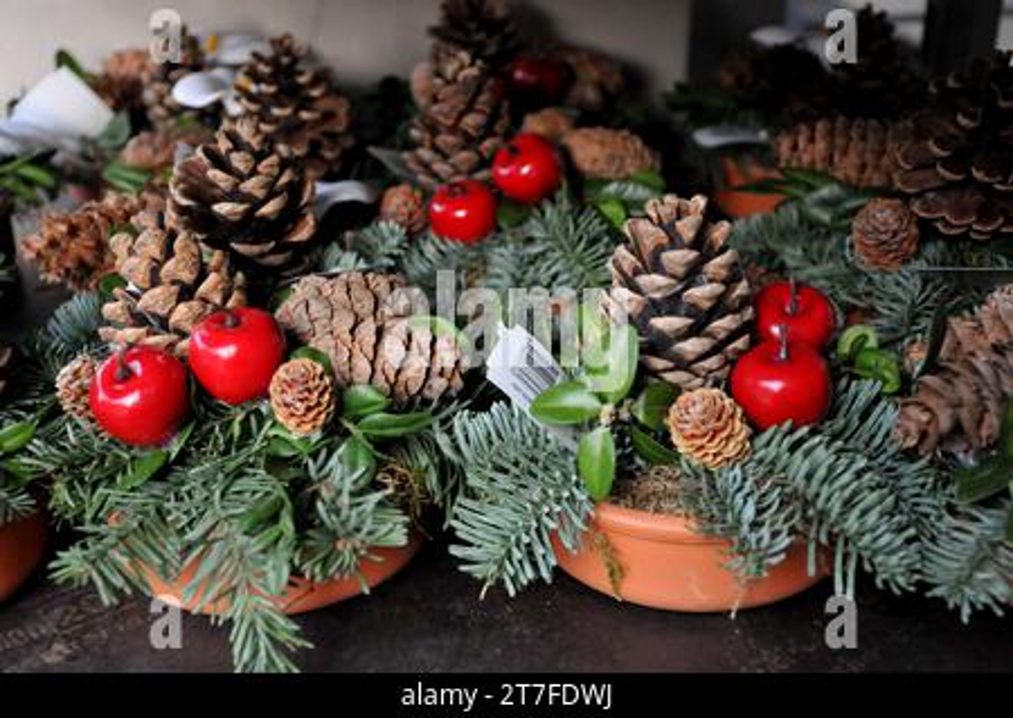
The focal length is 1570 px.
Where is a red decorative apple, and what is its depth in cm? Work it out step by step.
Position in the image: (140, 397)
Opposite edges: (88, 397), (187, 395)
Apparent size = √((187 - 88)² + (397 - 395)²) = 99 px
Real size ≈ 5.3 cm
Depth = focal length × real size / apparent size = 1570 × 5.3 / 99 = 84.1 cm
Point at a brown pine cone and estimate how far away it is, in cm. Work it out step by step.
Position in the image: (79, 241)
Opposite edges: (39, 273), (136, 196)
Apparent size = √((136 - 39)² + (273 - 196)²) = 124 px
Real size ≈ 8.3 cm
Depth = focal length × real size / apparent size = 1570 × 8.3 / 124 = 105.1 cm
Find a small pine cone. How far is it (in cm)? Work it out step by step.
Position in the image: (608, 154)
Opposite edges: (563, 145), (660, 160)
Apparent size = √((660 - 563)² + (160 - 145)²) = 98 px
Real size ≈ 7.4 cm
Depth = focal length × real size / apparent size = 1570 × 7.4 / 98 = 118.6 cm
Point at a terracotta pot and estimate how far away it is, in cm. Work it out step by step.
Position in the image: (298, 586)
Opposite edges: (154, 595), (417, 552)
Apparent size = √((417 - 154)² + (595 - 552)²) = 266 px
Real size ≈ 14.7 cm
Depth = focal length × real size / apparent size = 1570 × 14.7 / 266 = 86.8 cm
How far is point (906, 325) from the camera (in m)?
0.990
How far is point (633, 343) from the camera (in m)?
0.849
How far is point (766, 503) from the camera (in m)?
0.823
